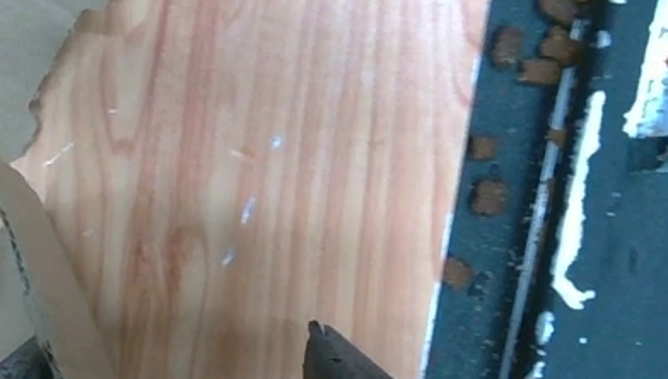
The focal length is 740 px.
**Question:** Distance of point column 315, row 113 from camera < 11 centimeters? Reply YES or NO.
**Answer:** NO

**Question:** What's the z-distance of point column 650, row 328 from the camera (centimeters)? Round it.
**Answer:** 17 centimeters

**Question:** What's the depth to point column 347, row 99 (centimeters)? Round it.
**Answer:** 16 centimeters

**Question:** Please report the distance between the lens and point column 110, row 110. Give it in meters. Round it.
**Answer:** 0.16 meters

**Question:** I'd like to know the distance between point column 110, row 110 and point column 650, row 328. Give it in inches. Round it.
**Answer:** 5 inches

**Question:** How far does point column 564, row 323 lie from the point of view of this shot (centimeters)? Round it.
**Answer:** 17 centimeters

